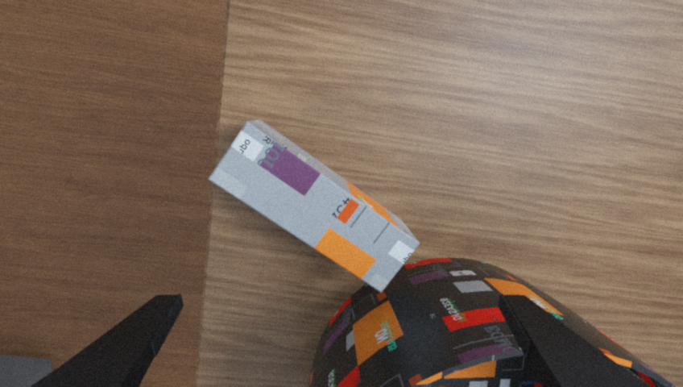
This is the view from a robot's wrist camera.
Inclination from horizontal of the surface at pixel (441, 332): 89°
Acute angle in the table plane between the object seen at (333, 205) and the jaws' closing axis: 36°
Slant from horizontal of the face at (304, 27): 0°
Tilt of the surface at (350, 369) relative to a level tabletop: 88°
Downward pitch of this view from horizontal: 77°
